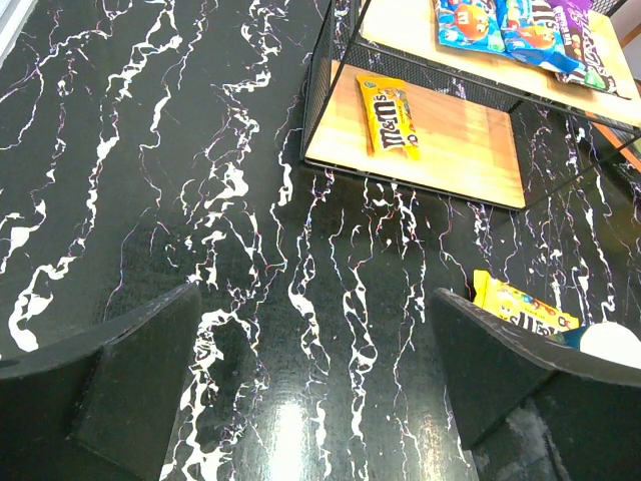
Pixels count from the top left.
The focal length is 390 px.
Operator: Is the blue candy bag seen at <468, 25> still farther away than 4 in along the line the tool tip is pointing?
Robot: yes
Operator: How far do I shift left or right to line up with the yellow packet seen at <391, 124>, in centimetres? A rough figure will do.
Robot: right by 8 cm
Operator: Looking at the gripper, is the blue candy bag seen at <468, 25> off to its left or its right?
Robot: right
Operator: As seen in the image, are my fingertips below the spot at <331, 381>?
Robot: no
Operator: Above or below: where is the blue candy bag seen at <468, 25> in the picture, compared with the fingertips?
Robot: above
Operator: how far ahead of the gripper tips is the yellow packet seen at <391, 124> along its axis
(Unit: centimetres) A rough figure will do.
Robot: 31 cm
